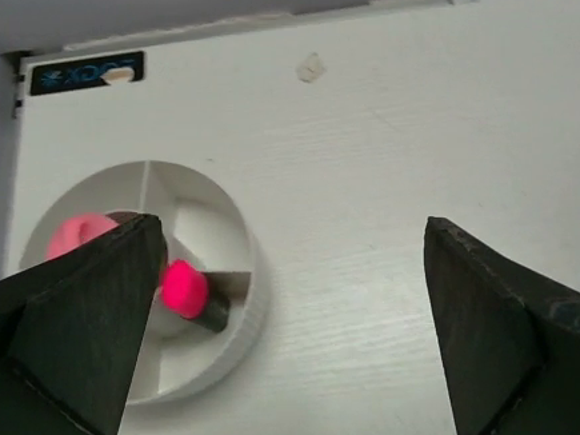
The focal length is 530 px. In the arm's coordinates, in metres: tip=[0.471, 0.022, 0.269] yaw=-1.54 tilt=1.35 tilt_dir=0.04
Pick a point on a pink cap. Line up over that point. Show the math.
Pink cap: at (183, 283)
Spot straight below the gripper: (318, 350)
Gap right in the image: about -0.068 m
Gap up in the image: about 0.017 m
Image right, in the arm's axes = (cos(yaw), sin(yaw)) = (cos(-1.54), sin(-1.54)) = (0.031, -1.000)
Image up, in the arm's axes = (-sin(yaw), cos(yaw)) = (1.000, 0.031)
Move = gap right * image right + gap up * image up = -0.068 * (0.031, -1.000) + 0.017 * (1.000, 0.031) = (0.015, 0.069) m
Goal = tip + move = (0.471, 0.022) + (0.015, 0.069) = (0.486, 0.091) m
Length of the move = sqrt(0.015^2 + 0.069^2) = 0.071 m
Lined up before moving (within 0.02 m)? 0.071 >= 0.02, so no
